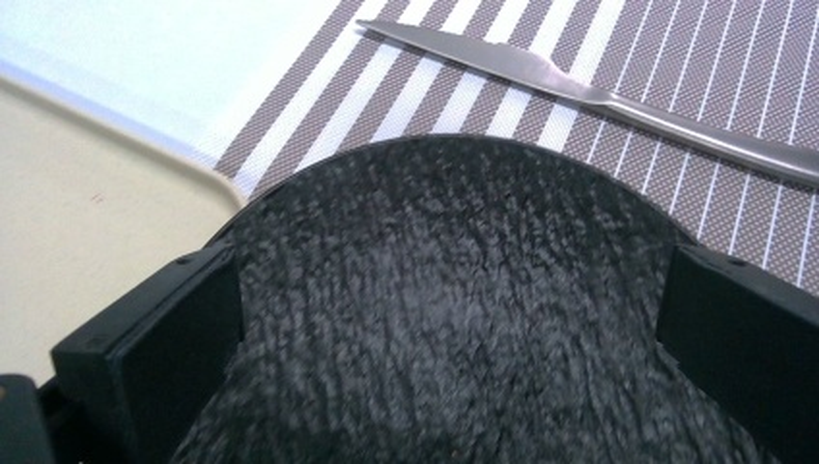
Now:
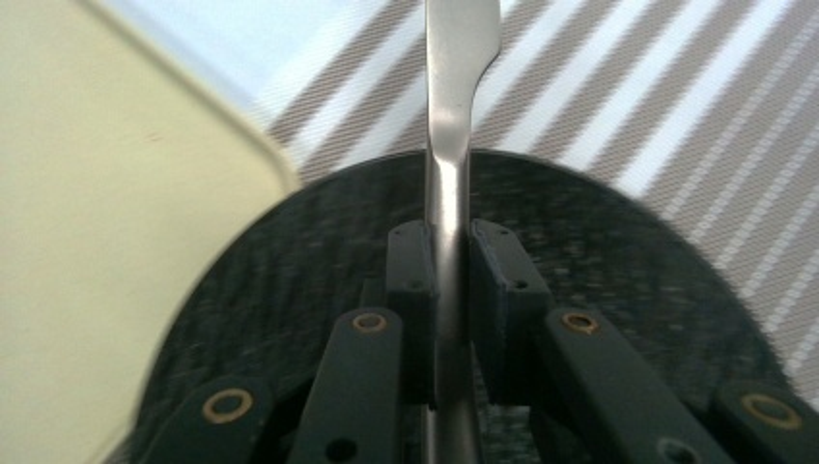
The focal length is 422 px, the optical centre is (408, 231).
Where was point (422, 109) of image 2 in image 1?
[355, 124]
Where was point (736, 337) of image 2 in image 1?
[668, 240]
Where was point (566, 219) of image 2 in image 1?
[499, 178]
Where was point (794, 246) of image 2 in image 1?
[692, 170]
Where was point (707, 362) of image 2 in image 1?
[653, 269]
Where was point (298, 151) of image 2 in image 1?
[246, 182]
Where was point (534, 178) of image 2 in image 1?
[462, 150]
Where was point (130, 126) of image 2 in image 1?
[71, 193]
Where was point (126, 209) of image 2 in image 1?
[74, 271]
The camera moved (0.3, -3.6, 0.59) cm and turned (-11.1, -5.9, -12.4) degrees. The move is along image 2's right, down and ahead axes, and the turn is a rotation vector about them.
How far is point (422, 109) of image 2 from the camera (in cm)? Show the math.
Same point in image 1: (355, 124)
Lens distortion: small
Corrected for the turn = (355, 124) rotated by (11.1, 5.9, 12.4) degrees = (431, 28)
Shift in y = 28 − 109 = -81 px
Pixels from centre = 28 − 231 = -203 px
Depth = (focal length × move down − pixels from centre × move ahead) ÷ shift = (422 × (-3.6) − (-203) × 0.59) ÷ (-81) = (-1519.2 − (-119.77)) ÷ (-81) = -1399.43 ÷ (-81) = 17.3 cm
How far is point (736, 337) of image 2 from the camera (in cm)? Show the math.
Same point in image 1: (668, 240)
Lens distortion: small
Corrected for the turn = (668, 240) rotated by (11.1, 5.9, 12.4) degrees = (733, 221)
Shift in y = 221 − 337 = -116 px
Pixels from centre = 221 − 231 = -10 px
Depth = (focal length × move down − pixels from centre × move ahead) ÷ shift = (422 × (-3.6) − (-10) × 0.59) ÷ (-116) = (-1519.2 − (-5.9)) ÷ (-116) = -1513.3 ÷ (-116) = 13.0 cm
